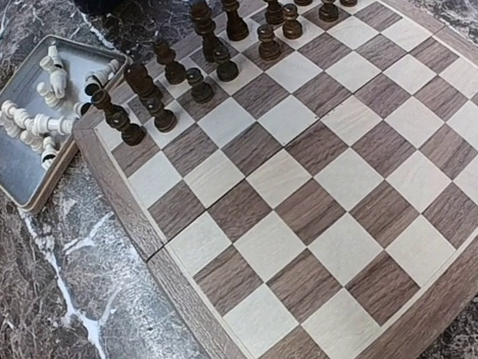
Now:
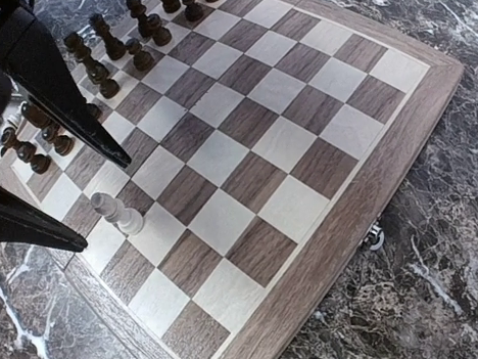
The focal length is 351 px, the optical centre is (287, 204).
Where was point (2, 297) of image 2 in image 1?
[55, 266]
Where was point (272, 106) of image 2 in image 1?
[409, 138]
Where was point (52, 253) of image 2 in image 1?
[132, 236]
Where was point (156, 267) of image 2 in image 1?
[265, 283]
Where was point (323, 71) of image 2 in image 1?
[461, 113]
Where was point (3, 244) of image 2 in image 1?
[66, 210]
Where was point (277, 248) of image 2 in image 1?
[400, 288]
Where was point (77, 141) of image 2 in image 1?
[181, 120]
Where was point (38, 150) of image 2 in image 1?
[131, 119]
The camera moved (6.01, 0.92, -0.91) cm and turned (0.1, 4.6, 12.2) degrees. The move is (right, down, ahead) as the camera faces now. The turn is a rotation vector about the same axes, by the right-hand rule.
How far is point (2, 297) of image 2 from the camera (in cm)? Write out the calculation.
In image 1: (55, 266)
Lens distortion: too large to triangulate
Estimated depth ≈ 22.7 cm
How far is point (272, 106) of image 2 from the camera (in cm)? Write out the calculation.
In image 1: (409, 138)
Lens distortion: too large to triangulate
Estimated depth ≈ 22.5 cm
